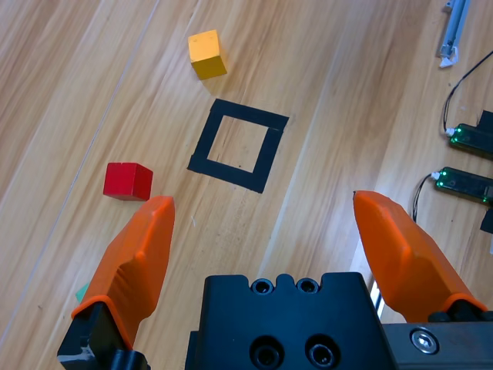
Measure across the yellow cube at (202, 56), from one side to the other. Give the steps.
Physical size ≈ 4.0 cm
Opposite edges: (191, 59), (221, 51)
Size in pixels = sqrt((221 - 191)^2 + (59 - 51)^2) = 31 px
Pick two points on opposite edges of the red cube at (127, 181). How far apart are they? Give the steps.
Physical size ≈ 5.4 cm
Opposite edges: (105, 181), (151, 181)
Size in pixels = 151 - 105 = 46 px
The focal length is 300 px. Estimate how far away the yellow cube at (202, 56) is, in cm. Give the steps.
Distance from the camera = focal length * physical size / size in pixels = 300 * 4.0 / 31 = 38.7 cm
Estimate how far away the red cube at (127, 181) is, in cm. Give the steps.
Distance from the camera = focal length * physical size / size in pixels = 300 * 5.4 / 46 = 35.2 cm
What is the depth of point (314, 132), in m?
0.365
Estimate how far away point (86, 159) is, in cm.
42.3
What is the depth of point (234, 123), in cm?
38.9
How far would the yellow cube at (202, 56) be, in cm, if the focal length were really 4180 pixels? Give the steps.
Distance from the camera = focal length * physical size / size in pixels = 4180 * 4.0 / 31 = 539.4 cm
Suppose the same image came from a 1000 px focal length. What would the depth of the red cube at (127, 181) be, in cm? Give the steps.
Distance from the camera = focal length * physical size / size in pixels = 1000 * 5.4 / 46 = 117.4 cm
